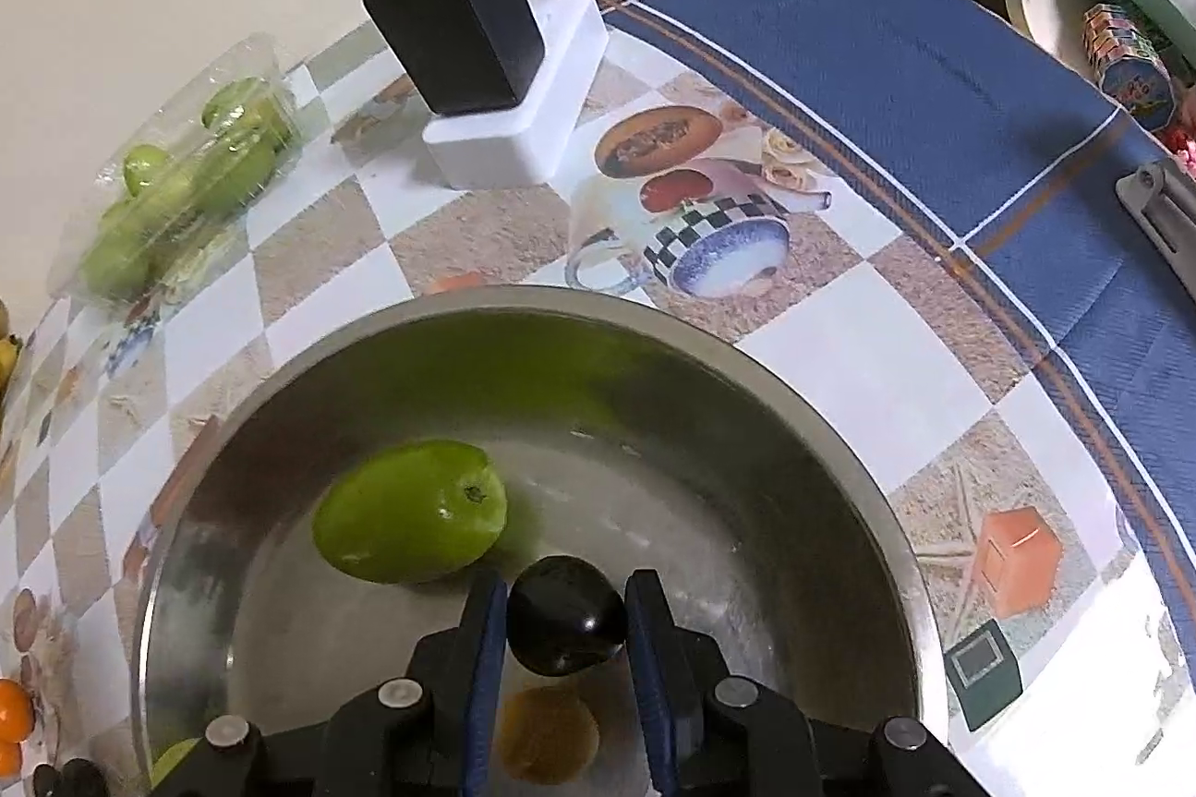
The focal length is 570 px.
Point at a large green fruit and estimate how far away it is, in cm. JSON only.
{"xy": [420, 509], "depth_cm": 13.4}
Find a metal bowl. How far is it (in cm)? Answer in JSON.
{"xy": [641, 442], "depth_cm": 15.0}
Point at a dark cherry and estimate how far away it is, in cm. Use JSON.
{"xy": [563, 613], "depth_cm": 11.2}
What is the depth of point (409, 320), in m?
0.154
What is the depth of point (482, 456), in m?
0.144
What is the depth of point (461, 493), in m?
0.137
